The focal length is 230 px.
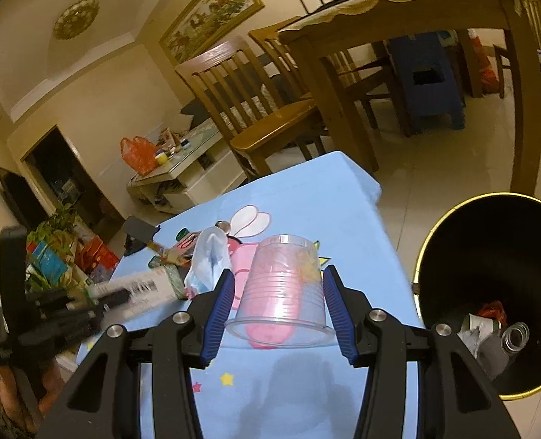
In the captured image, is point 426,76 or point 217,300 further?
point 426,76

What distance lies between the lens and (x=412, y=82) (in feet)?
3.004

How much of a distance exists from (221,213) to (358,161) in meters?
0.634

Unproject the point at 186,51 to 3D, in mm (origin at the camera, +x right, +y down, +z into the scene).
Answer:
(-1231, -2387, 2501)

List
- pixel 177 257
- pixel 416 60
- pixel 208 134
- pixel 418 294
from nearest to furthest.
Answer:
pixel 418 294 → pixel 177 257 → pixel 416 60 → pixel 208 134

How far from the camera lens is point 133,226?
1.751ft

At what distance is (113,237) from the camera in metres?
2.886

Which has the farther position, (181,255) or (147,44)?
(147,44)

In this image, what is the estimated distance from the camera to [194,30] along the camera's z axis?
216.8 cm

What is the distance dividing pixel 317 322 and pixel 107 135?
3792 millimetres

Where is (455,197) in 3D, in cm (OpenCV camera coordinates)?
(73.1, -8.0, 69.6)

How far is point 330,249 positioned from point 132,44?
443.7cm

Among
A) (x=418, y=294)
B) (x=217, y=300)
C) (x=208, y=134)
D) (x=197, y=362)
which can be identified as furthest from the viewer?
(x=208, y=134)

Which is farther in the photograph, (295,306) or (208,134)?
(208,134)

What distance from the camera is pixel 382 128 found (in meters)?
1.350

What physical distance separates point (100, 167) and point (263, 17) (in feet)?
9.612

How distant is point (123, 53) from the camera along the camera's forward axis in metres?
2.481

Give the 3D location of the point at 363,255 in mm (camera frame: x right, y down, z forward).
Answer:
(92, 36, 215)

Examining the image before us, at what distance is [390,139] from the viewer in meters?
1.222

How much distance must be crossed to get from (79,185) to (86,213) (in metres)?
0.510

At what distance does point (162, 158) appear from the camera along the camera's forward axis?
1647 mm

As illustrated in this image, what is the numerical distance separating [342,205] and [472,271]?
0.749ft

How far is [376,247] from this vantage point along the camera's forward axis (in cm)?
21.3
